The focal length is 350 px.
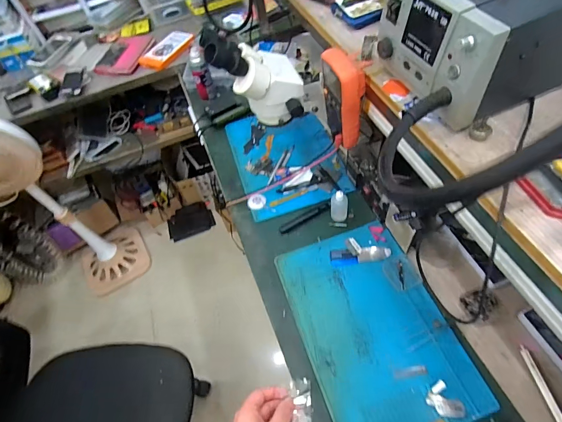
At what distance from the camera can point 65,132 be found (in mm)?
1373

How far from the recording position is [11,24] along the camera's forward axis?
1188mm

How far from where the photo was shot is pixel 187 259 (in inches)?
64.26

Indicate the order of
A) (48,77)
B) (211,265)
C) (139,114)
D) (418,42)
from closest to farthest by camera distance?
(418,42) → (48,77) → (139,114) → (211,265)

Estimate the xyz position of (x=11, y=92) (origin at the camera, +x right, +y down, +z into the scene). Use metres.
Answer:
(-0.890, -0.392, 1.152)

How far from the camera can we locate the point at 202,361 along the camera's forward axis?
1381 millimetres

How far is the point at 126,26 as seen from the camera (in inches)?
51.72

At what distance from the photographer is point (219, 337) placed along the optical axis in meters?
1.457

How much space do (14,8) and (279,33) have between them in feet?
3.005

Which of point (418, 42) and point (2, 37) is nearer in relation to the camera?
point (418, 42)

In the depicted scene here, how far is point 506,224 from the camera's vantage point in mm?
392

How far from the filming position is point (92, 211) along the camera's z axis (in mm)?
1652

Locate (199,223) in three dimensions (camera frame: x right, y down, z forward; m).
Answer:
(-0.402, 0.062, 1.717)

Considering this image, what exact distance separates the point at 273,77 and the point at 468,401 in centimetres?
64.6

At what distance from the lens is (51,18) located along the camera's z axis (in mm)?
1267

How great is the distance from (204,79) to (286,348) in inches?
30.50

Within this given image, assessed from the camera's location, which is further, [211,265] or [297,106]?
[211,265]

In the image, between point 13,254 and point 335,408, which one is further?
point 13,254

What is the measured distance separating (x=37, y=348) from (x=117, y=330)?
0.282 metres

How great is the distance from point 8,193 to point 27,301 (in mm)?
603

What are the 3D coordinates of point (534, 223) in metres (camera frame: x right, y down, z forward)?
(0.277, 0.013, 0.381)

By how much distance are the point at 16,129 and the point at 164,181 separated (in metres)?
0.818

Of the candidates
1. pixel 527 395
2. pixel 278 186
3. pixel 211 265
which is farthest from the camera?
pixel 211 265
